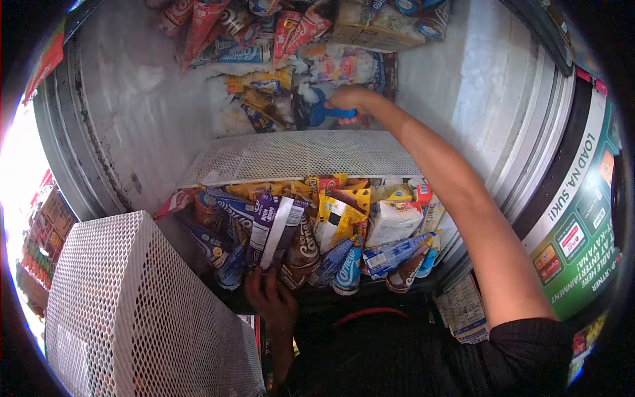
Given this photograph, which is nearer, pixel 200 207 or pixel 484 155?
pixel 484 155

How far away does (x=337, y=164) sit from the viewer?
0.369m

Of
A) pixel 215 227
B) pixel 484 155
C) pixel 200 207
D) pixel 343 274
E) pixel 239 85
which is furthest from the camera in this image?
pixel 239 85

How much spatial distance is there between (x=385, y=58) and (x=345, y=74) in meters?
0.129

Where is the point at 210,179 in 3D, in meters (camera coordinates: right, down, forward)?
(-0.190, -0.040, 0.326)

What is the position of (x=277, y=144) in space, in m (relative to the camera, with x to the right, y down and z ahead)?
(-0.085, -0.123, 0.425)

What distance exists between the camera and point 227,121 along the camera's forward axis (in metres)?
0.537

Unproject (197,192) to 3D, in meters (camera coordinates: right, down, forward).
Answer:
(-0.206, -0.016, 0.308)

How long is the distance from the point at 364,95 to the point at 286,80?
0.868ft

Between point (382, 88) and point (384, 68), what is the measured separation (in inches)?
2.61

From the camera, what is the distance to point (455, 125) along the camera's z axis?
0.961 ft

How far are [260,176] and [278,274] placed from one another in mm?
170

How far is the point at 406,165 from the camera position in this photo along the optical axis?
14.73 inches

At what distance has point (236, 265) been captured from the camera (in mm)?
322

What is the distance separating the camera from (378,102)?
11.17 inches

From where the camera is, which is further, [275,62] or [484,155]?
[275,62]

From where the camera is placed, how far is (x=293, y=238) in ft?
0.960

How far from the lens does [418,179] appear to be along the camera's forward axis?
33.5 centimetres

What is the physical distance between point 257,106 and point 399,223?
0.439 meters

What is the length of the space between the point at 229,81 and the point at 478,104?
0.565m

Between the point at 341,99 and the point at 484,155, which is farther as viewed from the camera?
the point at 341,99

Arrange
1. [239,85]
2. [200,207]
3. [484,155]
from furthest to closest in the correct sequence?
[239,85]
[200,207]
[484,155]

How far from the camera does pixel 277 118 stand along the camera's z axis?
53.6 centimetres
